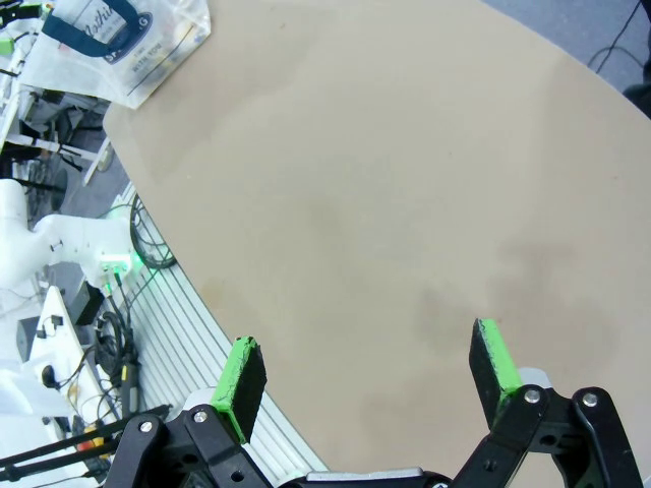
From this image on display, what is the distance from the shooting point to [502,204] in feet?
1.321

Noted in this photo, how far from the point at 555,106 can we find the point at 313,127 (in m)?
0.345

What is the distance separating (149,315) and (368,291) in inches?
20.25

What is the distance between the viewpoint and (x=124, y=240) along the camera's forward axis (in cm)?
76.1

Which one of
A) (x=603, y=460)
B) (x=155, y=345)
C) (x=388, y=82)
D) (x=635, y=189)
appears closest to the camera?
(x=603, y=460)

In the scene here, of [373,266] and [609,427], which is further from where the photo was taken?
[373,266]

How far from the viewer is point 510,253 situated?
394 millimetres

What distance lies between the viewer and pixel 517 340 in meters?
0.379

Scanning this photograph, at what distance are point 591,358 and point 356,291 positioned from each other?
1.004 ft

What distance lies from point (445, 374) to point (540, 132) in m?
0.319

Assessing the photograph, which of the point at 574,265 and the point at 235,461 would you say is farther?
the point at 574,265

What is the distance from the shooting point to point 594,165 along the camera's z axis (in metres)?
0.348

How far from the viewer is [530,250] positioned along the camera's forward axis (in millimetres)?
383

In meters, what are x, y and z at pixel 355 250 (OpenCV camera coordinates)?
(0.047, -0.005, 0.479)

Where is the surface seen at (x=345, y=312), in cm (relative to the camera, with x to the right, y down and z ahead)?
(3.4, 7.5, 47.7)

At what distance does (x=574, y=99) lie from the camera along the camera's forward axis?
361 millimetres

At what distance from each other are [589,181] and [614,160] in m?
0.047

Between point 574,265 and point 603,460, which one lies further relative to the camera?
point 574,265

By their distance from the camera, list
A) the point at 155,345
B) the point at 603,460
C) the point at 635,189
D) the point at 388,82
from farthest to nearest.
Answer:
1. the point at 155,345
2. the point at 388,82
3. the point at 635,189
4. the point at 603,460

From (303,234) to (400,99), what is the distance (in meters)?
0.233

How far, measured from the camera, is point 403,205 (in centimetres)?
45.6

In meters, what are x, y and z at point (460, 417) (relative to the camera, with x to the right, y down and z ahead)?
(0.167, 0.192, 0.389)

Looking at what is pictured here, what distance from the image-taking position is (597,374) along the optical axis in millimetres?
323
